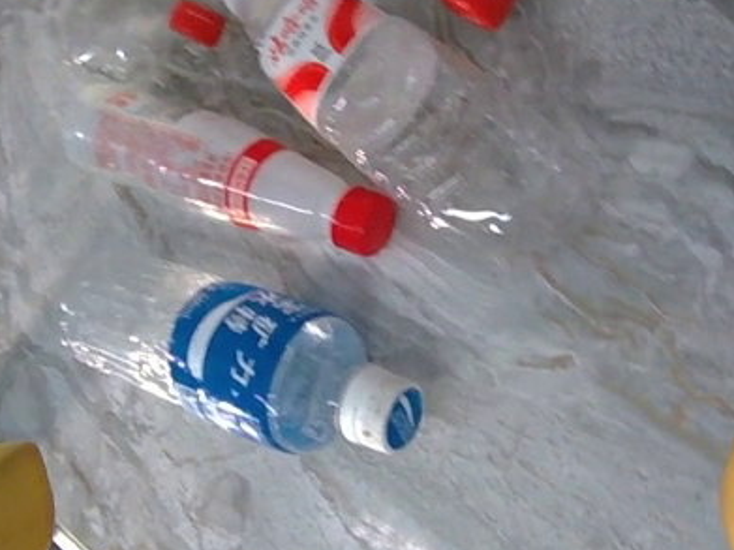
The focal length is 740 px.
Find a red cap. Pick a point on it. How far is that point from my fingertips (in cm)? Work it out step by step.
Where the fingertips would meet: pixel (388, 475), depth ≈ 9.3 cm
Red cap: pixel (367, 214), depth ≈ 32.5 cm
Forward = object depth − fingertip depth = 32.5 − 9.3 = 23.2 cm
Right of the fingertips ≈ -0.7 cm
Down from the fingertips ≈ -2.8 cm
Distance = √(forward² + right² + down²) = √(23.2² + (-0.7)² + (-2.8)²) = 23.4 cm
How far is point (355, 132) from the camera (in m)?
0.299
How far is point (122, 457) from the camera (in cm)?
41.6
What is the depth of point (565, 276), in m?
0.296
